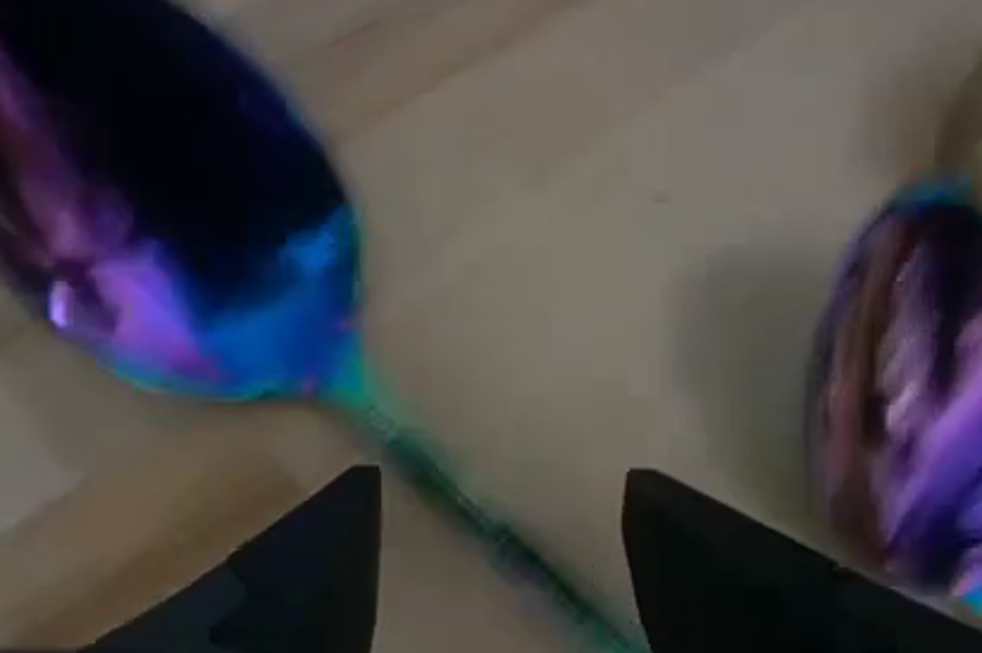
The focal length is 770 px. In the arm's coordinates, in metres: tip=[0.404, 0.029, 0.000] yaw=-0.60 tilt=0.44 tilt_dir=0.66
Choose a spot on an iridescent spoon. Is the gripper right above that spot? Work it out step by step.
Iridescent spoon: at (139, 179)
Spot straight below the gripper: (503, 503)
Error right in the picture ≈ -0.048 m
Error up in the picture ≈ 0.040 m
Picture right, in the arm's axes = (cos(yaw), sin(yaw)) = (cos(-0.60), sin(-0.60)) = (0.825, -0.565)
Picture up, in the arm's axes = (-sin(yaw), cos(yaw)) = (0.565, 0.825)
Move = error right * picture right + error up * picture up = -0.048 * (0.825, -0.565) + 0.040 * (0.565, 0.825) = (-0.017, 0.060) m
Goal = tip + move = (0.404, 0.029) + (-0.017, 0.060) = (0.387, 0.089) m
Distance to move = sqrt((-0.017)^2 + 0.060^2) = 0.062 m
Lined up (within 0.02 m)? 0.062 >= 0.02, so no
